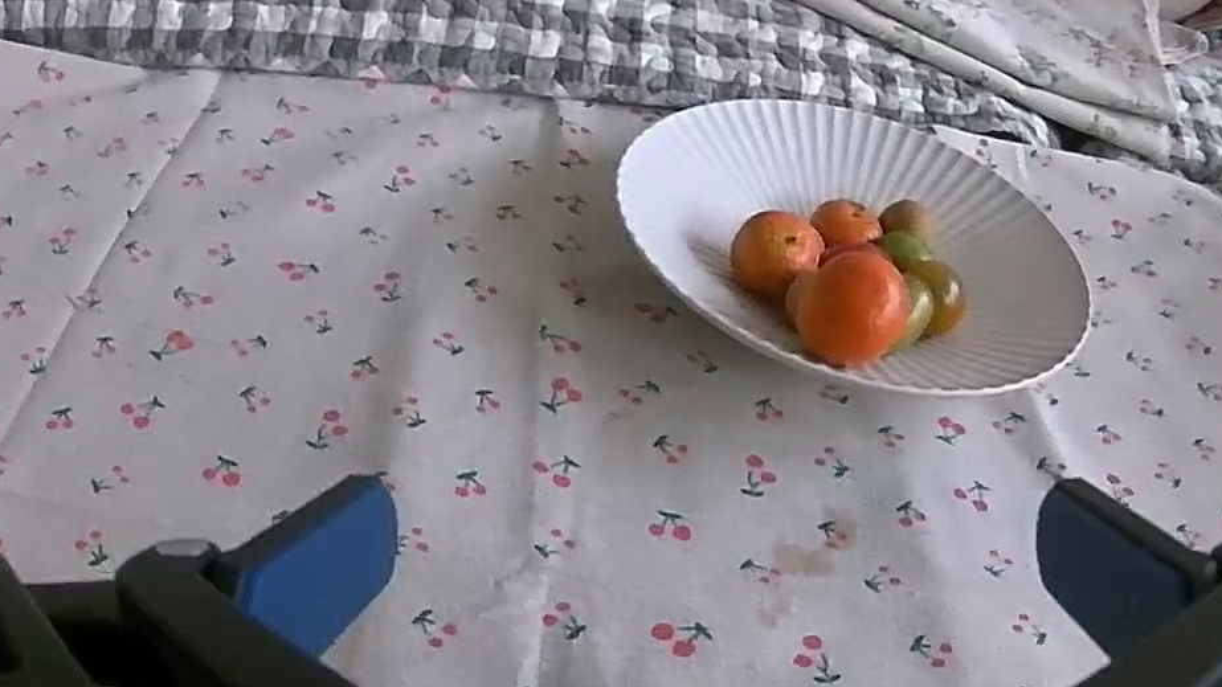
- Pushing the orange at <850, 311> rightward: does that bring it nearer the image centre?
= no
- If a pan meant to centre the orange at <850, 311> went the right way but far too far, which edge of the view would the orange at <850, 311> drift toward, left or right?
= left
